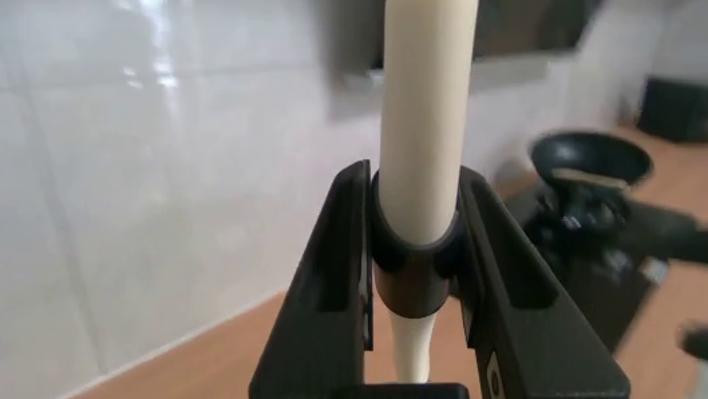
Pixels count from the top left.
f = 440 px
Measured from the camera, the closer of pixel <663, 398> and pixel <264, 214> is pixel <663, 398>.
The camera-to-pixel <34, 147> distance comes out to 471 mm.
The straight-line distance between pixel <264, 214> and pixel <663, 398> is 620 mm.
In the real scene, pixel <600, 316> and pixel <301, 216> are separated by 517 mm, point to point.
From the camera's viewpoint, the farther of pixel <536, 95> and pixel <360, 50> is pixel <536, 95>.
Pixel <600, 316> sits 662 mm from the camera.
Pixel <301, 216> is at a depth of 771 mm.
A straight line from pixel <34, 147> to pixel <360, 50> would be 485 mm long.
